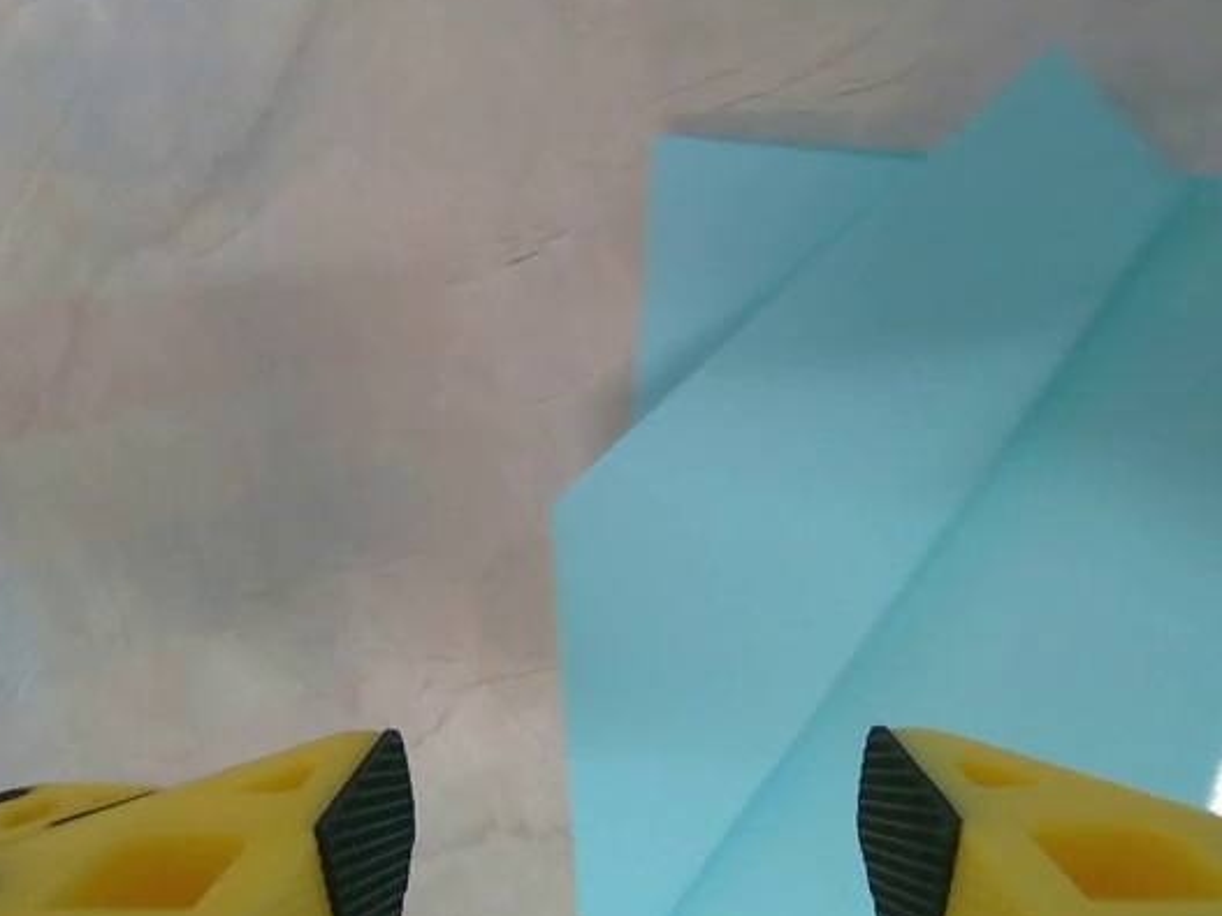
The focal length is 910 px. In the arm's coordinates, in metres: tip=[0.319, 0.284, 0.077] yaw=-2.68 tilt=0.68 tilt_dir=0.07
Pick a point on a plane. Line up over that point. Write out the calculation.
Plane: at (979, 569)
Where the gripper would land: (882, 580)
Offset right in the picture ≈ 0.015 m
Offset up in the picture ≈ 0.005 m
Picture right, in the arm's axes = (cos(yaw), sin(yaw)) = (cos(-2.68), sin(-2.68)) = (-0.895, -0.445)
Picture up, in the arm's axes = (-sin(yaw), cos(yaw)) = (0.445, -0.895)
Move = offset right × picture right + offset up × picture up = 0.015 × (-0.895, -0.445) + 0.005 × (0.445, -0.895) = (-0.011, -0.011) m
Goal = tip + move = (0.319, 0.284) + (-0.011, -0.011) = (0.308, 0.273) m
Length of the move = √((-0.011)² + (-0.011)²) = 0.016 m
Already lined up (within 0.02 m)? 0.016 < 0.02, so yes
